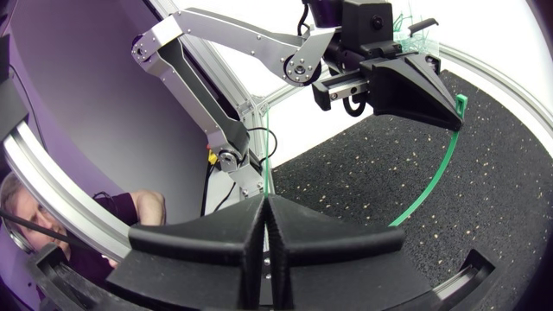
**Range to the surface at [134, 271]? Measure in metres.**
0.030 metres

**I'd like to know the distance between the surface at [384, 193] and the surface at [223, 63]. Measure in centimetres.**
62.7 centimetres

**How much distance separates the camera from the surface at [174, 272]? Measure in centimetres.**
3.4 centimetres

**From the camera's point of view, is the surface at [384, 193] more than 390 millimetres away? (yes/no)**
no

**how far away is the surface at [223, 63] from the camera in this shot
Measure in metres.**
0.642 metres

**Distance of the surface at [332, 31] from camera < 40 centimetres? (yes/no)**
yes

